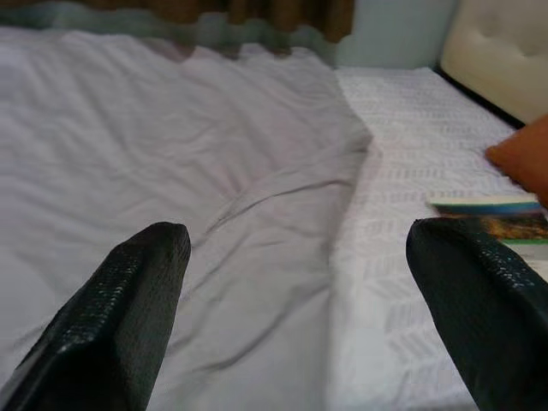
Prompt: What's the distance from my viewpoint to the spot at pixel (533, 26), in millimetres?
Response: 810 millimetres

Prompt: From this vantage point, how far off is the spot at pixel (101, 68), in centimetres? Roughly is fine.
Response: 79 centimetres

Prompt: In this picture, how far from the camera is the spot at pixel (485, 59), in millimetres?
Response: 929 millimetres

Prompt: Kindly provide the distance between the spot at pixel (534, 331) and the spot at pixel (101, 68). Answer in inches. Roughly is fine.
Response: 36 inches

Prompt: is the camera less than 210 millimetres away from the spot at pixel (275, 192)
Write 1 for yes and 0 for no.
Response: 0

